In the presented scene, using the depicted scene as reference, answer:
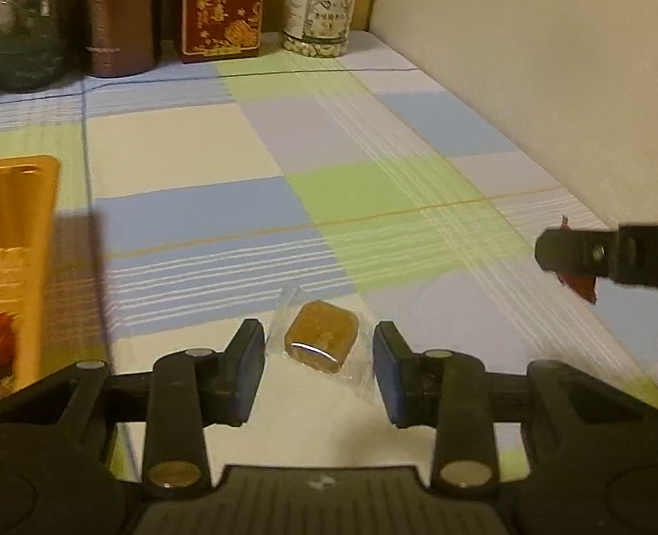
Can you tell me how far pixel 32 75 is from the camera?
47.2cm

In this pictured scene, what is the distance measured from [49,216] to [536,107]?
49.7 cm

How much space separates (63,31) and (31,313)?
1.392 ft

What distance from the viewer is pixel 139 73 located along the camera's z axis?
548mm

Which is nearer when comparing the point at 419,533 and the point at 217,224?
the point at 419,533

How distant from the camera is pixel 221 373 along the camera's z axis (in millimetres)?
104

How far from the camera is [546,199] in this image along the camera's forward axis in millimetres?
475

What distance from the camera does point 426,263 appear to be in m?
0.382

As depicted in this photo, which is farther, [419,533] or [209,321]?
[209,321]

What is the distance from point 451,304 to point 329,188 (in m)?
0.153

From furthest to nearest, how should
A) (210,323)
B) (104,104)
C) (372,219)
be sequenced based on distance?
(104,104), (372,219), (210,323)

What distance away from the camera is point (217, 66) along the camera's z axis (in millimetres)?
583

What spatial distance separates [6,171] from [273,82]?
0.357m

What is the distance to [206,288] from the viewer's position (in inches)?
13.09

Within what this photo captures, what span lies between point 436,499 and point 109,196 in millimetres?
389

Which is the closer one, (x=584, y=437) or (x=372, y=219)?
(x=584, y=437)

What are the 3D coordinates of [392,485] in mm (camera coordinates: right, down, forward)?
(8, 30, 62)

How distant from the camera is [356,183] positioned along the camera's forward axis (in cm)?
44.5

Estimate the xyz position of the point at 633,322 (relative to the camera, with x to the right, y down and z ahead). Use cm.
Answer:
(25.5, 5.3, 36.3)

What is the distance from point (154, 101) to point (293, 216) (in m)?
0.239

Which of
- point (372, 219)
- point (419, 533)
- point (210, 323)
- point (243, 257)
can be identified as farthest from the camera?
point (372, 219)

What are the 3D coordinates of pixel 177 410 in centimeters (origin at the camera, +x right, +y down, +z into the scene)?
(-2.6, 2.5, 8.1)

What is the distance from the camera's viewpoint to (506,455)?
0.865ft
